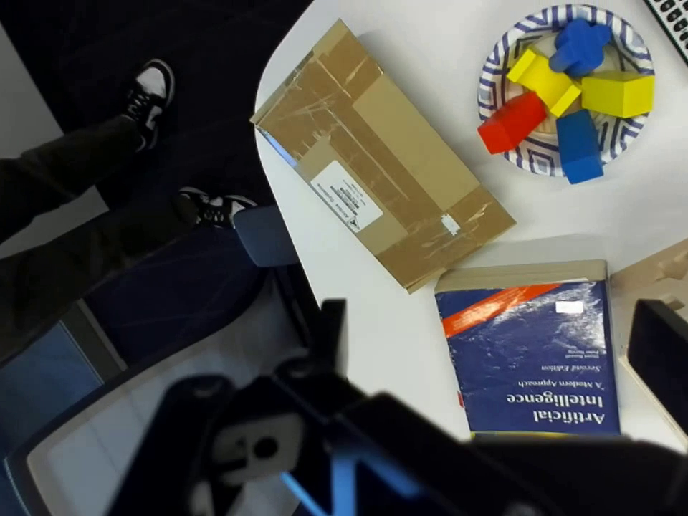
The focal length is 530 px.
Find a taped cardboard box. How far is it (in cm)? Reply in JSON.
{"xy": [384, 158], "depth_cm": 52.8}
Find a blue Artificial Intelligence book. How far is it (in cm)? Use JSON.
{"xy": [534, 358], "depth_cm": 62.1}
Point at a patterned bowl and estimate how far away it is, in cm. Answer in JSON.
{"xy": [491, 86], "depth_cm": 48.8}
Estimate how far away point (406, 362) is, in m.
0.742
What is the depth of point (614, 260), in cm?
57.4
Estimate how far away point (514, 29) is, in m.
0.456
